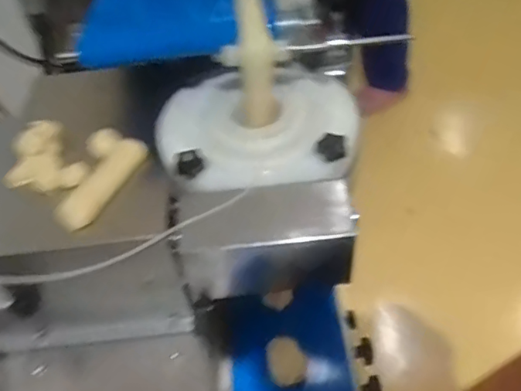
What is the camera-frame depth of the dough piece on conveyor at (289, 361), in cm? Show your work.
Opposite edges: (285, 336), (285, 387)
True size across the view ≈ 6.4 cm
Size in pixels = 387 − 336 = 51 px
Focal length ≈ 540 px
Depth = focal length × true size ÷ size in pixels = 540 × 6.4 ÷ 51 = 67.8 cm
